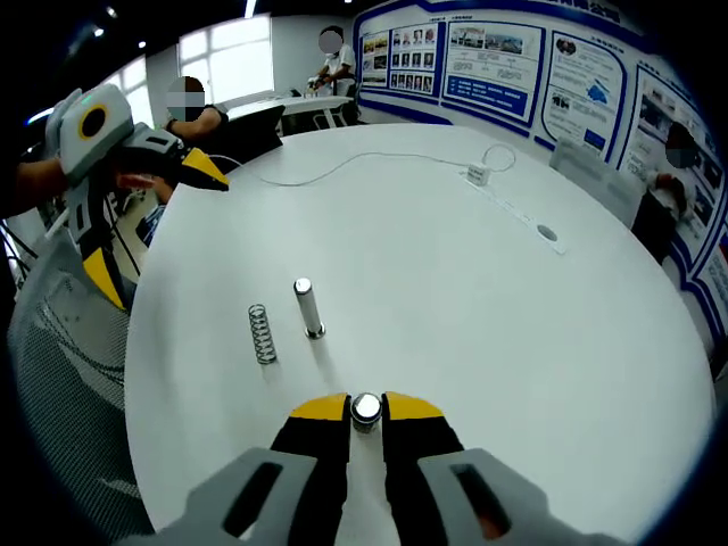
### Please tell me the depth of the spot at (224,349) as seen from the camera. Tell me briefly.
0.173 m, roughly.

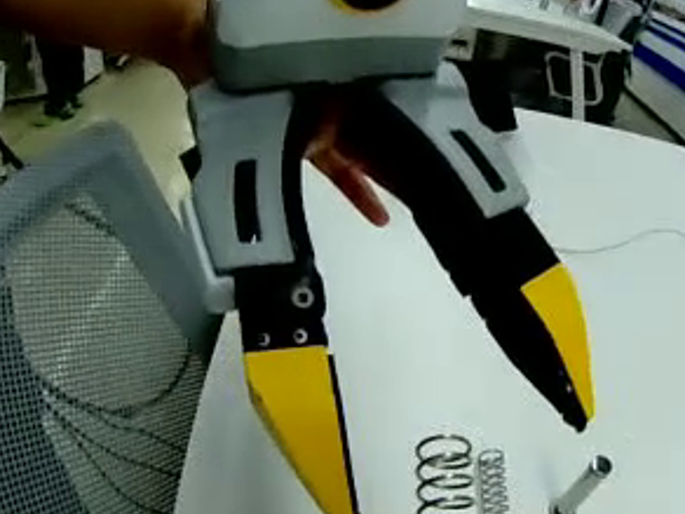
### Please tell me the depth of the spot at (683,22) as seen from the camera. Tell me briefly.
2.920 m, roughly.

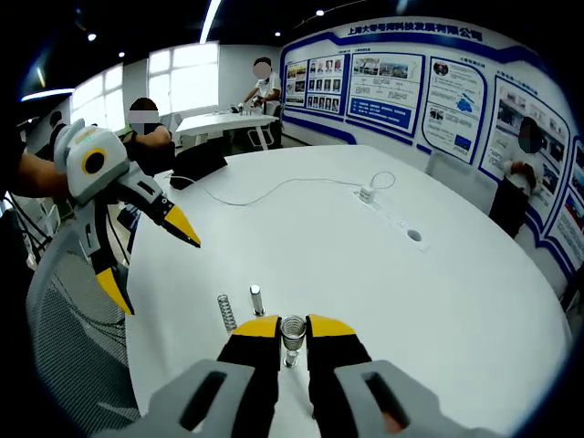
### Please tell me the depth of the held spring near (292,331) as seen from the camera. Tell me briefly.
0.107 m, roughly.

